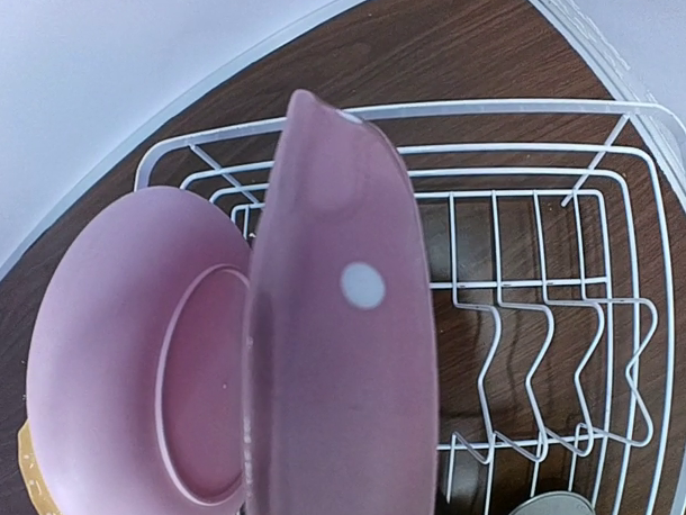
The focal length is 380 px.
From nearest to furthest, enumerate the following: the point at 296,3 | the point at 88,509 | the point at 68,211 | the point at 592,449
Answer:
the point at 88,509
the point at 592,449
the point at 296,3
the point at 68,211

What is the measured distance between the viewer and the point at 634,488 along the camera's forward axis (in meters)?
0.204

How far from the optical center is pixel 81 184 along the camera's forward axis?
0.380m

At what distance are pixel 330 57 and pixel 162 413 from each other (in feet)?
1.022

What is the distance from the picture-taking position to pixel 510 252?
10.07 inches

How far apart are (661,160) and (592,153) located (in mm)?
73

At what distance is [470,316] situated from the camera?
0.257 metres

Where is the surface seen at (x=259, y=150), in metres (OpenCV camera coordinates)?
(-0.072, -0.092, 0.314)

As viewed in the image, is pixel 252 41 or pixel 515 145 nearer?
pixel 515 145

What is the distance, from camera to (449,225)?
0.268 meters

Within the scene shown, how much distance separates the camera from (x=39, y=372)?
8.0cm

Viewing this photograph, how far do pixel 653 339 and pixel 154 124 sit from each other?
19.83 inches

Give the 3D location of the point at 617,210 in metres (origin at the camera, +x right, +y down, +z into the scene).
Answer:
(0.210, -0.036, 0.238)

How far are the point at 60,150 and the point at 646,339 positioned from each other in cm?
57.9

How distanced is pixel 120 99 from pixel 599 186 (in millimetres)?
446

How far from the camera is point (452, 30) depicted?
288 millimetres

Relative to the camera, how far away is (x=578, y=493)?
0.215 m

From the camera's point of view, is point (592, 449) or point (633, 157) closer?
point (592, 449)

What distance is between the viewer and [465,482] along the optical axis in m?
0.239

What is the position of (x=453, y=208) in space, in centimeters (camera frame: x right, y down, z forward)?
(8.0, -3.6, 26.8)

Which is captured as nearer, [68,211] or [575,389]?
[575,389]

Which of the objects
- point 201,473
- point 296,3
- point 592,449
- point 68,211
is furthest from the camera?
point 68,211

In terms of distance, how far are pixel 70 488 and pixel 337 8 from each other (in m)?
0.405
